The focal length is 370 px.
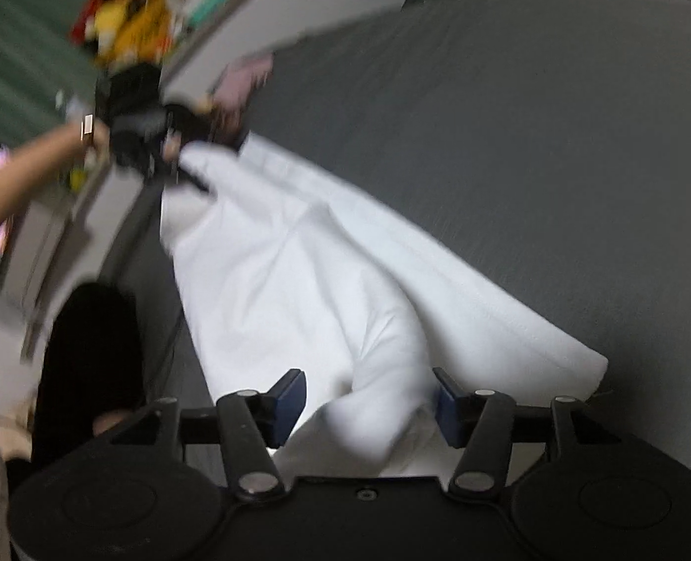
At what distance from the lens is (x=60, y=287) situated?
80.2 cm

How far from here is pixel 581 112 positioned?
0.196 m

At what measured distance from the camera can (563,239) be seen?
17.7 cm

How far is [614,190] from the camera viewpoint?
16.5 centimetres

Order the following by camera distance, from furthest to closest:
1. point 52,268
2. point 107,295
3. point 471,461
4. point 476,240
point 52,268 > point 107,295 > point 476,240 > point 471,461

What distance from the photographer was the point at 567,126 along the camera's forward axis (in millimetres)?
200

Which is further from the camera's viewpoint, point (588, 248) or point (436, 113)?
point (436, 113)

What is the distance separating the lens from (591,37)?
8.25 inches

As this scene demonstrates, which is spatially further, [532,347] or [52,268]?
[52,268]

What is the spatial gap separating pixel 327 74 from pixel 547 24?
0.973 ft

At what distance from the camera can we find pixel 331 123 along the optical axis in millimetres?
376

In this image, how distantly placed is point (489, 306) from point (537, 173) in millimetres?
94

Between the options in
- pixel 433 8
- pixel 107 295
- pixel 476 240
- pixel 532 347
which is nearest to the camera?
pixel 532 347

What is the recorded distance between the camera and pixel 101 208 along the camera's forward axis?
0.809 metres

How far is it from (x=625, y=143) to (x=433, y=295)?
159mm

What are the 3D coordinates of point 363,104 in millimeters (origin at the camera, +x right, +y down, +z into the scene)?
(17, -185, 356)

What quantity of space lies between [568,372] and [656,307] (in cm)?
5.7

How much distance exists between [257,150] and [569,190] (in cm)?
34.4

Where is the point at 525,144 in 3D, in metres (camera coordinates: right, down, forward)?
(0.120, -0.093, 0.216)

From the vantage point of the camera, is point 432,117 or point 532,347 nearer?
point 532,347

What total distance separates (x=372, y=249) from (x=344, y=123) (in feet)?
0.597

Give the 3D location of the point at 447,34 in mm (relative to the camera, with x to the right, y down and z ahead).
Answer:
(106, -269, 326)

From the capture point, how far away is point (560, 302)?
0.545ft
